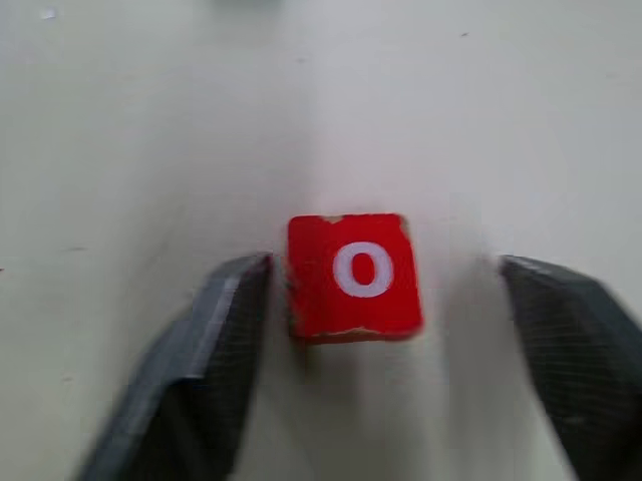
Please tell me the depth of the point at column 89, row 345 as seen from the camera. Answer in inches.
3.7in, roughly.
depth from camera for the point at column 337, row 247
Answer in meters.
0.094m, roughly.
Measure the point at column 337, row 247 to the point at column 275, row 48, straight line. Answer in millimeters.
Just about 84mm.
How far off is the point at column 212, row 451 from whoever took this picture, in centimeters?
About 6.8cm.
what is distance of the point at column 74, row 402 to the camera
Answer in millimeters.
That's 89mm.
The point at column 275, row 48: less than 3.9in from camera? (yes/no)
no
